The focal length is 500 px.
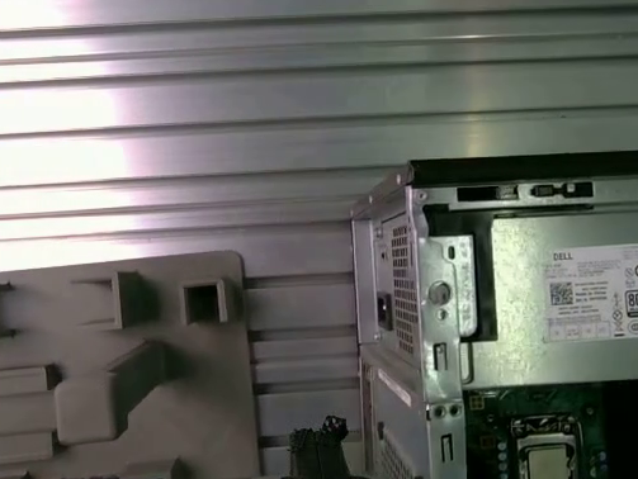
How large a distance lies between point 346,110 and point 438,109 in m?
0.070

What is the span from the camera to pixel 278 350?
0.372 meters

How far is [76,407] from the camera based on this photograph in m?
0.219

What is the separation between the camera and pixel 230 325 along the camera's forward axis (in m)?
0.364

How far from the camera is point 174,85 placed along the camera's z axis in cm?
37.6

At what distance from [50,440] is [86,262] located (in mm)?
128

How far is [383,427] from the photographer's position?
0.966 ft

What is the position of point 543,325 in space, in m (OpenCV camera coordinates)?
(0.100, 0.038, 0.230)

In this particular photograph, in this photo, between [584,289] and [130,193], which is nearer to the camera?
[584,289]

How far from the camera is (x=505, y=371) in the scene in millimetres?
228

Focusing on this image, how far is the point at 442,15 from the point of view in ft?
1.307

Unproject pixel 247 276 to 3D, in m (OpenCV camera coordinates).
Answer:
(-0.053, 0.028, 0.373)

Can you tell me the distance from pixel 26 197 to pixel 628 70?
0.475m

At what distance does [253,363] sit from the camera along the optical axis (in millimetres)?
371

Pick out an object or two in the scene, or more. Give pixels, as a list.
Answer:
- grey fixture (94,374)

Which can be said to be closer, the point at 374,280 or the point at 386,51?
the point at 374,280

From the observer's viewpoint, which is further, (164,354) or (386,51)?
(386,51)
